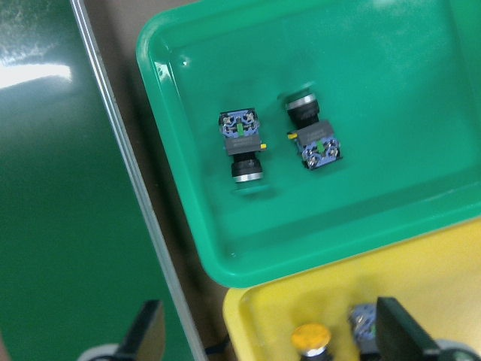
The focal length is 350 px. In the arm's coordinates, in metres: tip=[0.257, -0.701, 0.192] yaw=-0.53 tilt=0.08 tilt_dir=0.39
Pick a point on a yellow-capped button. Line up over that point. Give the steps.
Yellow-capped button: at (310, 338)
Where the gripper would land: (245, 233)
Error right in the image ≈ 0.061 m
Error up in the image ≈ -0.102 m
Image right, in the arm's axes = (cos(yaw), sin(yaw)) = (cos(-0.53), sin(-0.53)) = (0.863, -0.506)
Image up, in the arm's axes = (-sin(yaw), cos(yaw)) = (0.506, 0.863)
Move = error right × image right + error up × image up = 0.061 × (0.863, -0.506) + (-0.102) × (0.506, 0.863) = (0.001, -0.119) m
New position = tip + move = (0.257, -0.701) + (0.001, -0.119) = (0.258, -0.820) m
Length of the move = √(0.001² + (-0.119)²) = 0.119 m
Already lined up (within 0.02 m)? 0.119 ≥ 0.02, so no
